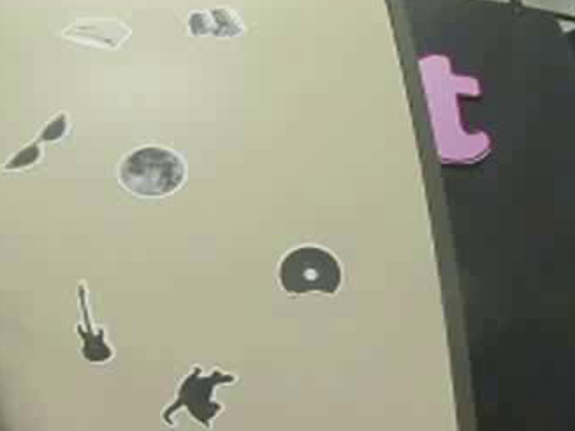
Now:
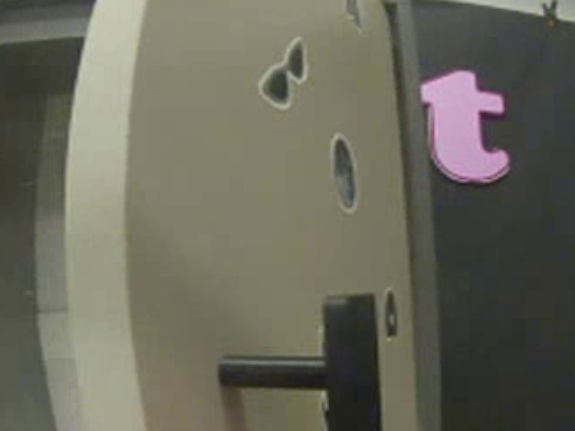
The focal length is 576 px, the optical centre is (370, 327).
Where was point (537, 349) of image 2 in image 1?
[534, 329]
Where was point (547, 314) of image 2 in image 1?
[541, 293]
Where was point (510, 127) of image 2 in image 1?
[487, 109]
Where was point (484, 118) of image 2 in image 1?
[462, 101]
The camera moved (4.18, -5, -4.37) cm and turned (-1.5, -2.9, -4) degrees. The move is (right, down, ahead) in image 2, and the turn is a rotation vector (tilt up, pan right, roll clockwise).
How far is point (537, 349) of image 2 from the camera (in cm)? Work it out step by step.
Match in image 1: (534, 329)
Lens distortion: small
Without the rotation = (534, 329) rotated by (1.5, 2.9, 4) degrees = (566, 326)
Shift in x = 566 − 537 = 29 px
Pixels from centre = 566 − 370 = 196 px
Depth = (focal length × move right − pixels from centre × move ahead) ÷ shift = (576 × 4.18 − 196 × (-4.37)) ÷ 29 = (2407.68 − (-856.52)) ÷ 29 = 3264.2 ÷ 29 = 112.6 cm
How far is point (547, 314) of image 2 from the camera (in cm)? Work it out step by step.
Match in image 1: (541, 293)
Lens distortion: too large to triangulate
Depth ≈ 115.6 cm
